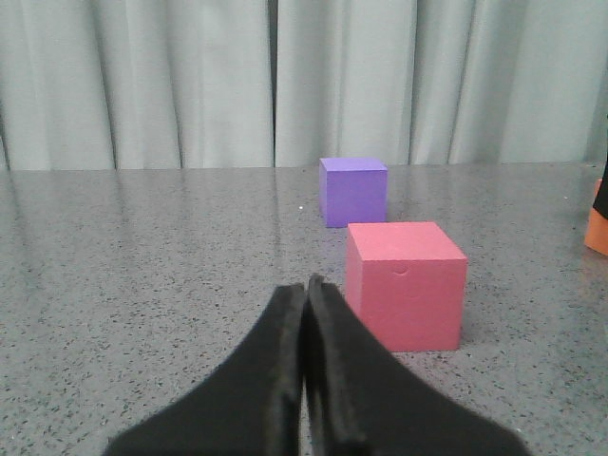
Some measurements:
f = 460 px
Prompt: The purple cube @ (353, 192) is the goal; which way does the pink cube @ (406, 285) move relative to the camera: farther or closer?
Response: Farther

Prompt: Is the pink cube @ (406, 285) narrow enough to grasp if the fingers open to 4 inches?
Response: Yes

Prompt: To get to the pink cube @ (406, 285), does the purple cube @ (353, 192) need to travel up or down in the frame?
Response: Down

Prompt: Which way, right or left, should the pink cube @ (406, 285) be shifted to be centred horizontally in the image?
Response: Left

